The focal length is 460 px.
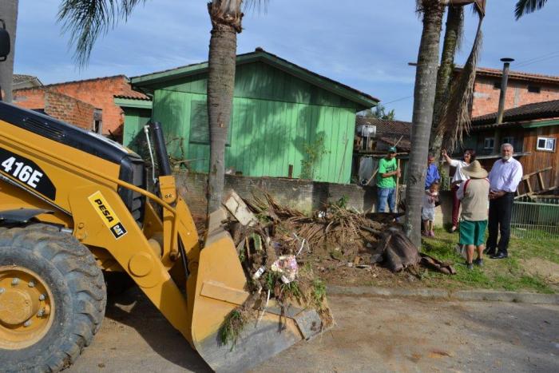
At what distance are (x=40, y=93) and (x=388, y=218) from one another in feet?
51.3

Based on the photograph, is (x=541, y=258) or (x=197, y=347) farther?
(x=541, y=258)

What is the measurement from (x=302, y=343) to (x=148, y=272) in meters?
1.67

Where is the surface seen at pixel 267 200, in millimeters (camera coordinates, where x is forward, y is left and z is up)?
(8734, 233, -255)

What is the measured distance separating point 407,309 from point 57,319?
407 centimetres

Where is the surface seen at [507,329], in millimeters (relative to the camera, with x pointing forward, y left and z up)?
(5395, -2648, -1660)

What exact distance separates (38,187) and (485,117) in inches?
1042

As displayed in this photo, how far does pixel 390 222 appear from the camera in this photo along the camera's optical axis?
8477 mm

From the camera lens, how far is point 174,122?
1209cm

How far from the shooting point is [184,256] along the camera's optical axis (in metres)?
4.35

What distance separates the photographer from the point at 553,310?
6348 millimetres

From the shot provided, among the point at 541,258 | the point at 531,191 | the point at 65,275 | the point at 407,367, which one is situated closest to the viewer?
the point at 65,275

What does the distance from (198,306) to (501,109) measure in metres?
22.6

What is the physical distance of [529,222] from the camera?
9.41 meters

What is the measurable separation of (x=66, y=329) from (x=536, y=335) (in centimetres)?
489

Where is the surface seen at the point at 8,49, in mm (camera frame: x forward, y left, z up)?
(4312, 2517, 1275)

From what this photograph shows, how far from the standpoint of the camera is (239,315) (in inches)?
144

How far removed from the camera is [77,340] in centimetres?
355

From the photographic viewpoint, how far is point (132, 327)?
4754 millimetres

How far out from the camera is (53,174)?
3889 millimetres

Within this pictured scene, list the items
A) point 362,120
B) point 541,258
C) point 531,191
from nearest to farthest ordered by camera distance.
point 541,258
point 531,191
point 362,120

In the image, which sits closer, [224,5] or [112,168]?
[112,168]
